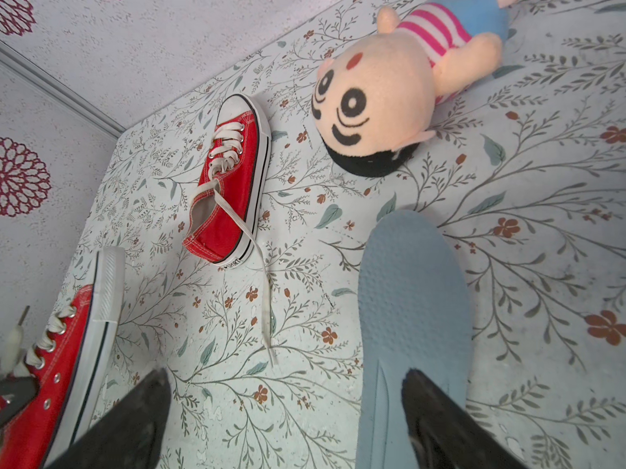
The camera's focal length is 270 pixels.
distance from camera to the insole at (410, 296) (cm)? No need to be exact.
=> It's about 23 centimetres away.
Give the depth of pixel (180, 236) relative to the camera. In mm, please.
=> The camera is 418 millimetres from pixel (180, 236).
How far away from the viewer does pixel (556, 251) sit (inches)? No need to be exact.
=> I'd estimate 8 inches.
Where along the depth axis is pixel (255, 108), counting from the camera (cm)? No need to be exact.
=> 38 centimetres from the camera.
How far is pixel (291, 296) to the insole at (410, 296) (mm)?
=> Around 119 millimetres.
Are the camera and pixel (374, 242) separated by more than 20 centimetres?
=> yes
